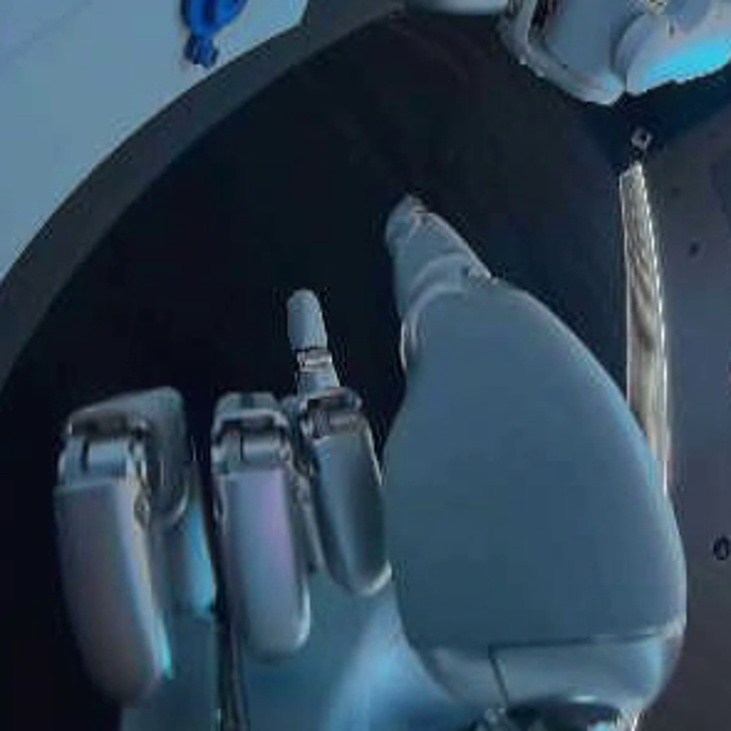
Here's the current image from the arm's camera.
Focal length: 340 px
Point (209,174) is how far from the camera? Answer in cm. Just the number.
33.1
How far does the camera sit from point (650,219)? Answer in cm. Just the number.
155.7
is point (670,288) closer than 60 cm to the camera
No
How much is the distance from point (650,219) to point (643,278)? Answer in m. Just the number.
0.444
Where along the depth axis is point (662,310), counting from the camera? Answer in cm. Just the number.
127.9
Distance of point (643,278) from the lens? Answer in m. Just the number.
1.450
